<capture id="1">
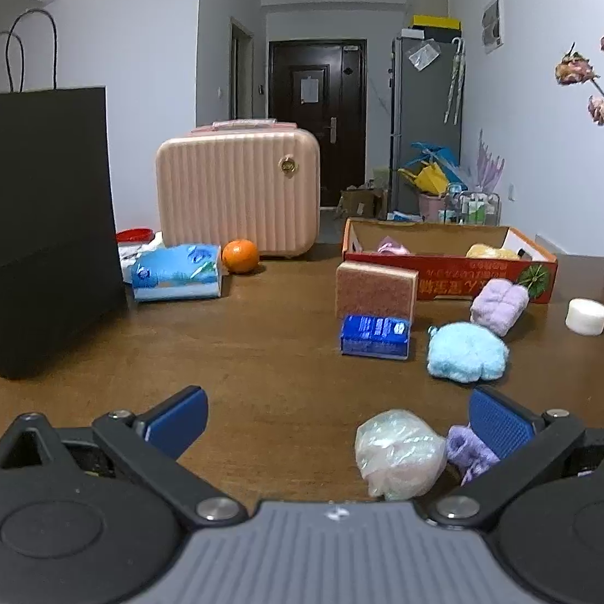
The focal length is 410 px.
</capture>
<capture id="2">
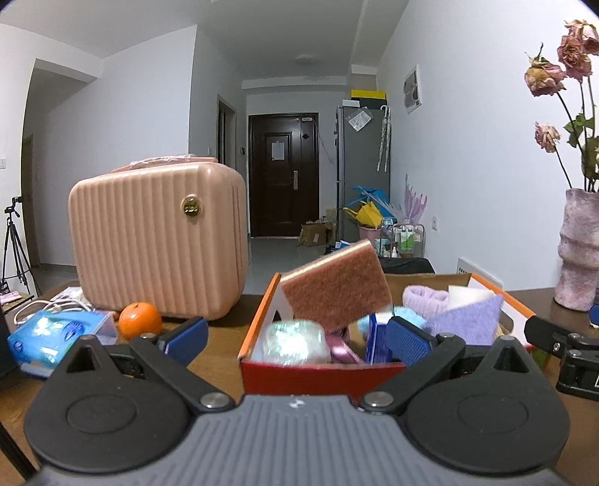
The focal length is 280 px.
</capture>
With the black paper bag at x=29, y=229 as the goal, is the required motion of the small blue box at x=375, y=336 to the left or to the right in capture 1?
Left.
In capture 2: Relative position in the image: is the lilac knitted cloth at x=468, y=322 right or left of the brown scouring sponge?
Right.
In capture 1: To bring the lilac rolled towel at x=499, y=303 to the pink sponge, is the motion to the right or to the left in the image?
Left.
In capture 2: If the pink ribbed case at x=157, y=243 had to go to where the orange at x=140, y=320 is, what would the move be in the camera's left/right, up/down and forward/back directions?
0.8 centimeters left, 10.1 centimeters down, 4.3 centimeters back.
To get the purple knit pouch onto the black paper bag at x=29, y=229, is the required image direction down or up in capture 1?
Up.
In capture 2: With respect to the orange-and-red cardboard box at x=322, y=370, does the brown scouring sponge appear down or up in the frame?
Up.
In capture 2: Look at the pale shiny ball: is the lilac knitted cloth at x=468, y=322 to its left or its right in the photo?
Right.
